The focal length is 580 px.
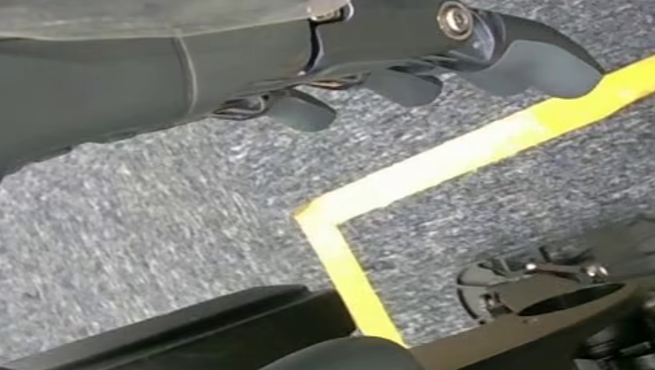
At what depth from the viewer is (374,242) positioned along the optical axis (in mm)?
610

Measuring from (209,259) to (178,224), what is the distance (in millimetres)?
53

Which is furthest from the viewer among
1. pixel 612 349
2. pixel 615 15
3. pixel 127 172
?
pixel 127 172

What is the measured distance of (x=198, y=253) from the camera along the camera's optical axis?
686mm

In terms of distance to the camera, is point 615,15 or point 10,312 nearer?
point 615,15

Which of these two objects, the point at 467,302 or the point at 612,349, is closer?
the point at 612,349

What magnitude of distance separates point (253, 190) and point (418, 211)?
0.180 m

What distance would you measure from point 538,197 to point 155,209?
1.398 feet

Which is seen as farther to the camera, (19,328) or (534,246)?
(19,328)

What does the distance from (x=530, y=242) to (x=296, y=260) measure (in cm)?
25.0

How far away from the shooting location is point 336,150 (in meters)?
0.592

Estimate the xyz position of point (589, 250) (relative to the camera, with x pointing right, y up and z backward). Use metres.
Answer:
(0.250, -0.062, -0.522)

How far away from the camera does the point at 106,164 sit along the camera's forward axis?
27.84 inches

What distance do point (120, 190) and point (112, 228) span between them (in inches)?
2.00

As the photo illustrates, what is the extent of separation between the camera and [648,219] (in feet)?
1.642

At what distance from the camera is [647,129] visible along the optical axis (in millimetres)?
481

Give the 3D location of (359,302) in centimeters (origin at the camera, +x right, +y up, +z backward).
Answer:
(3.7, -13.0, -63.7)

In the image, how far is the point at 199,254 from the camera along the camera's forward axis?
685mm

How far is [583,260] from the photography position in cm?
52.5

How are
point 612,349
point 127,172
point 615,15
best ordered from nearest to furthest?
1. point 612,349
2. point 615,15
3. point 127,172

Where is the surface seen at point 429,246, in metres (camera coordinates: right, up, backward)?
(0.106, -0.064, -0.589)

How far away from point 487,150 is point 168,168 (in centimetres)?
35.2

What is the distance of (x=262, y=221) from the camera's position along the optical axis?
64.4 centimetres
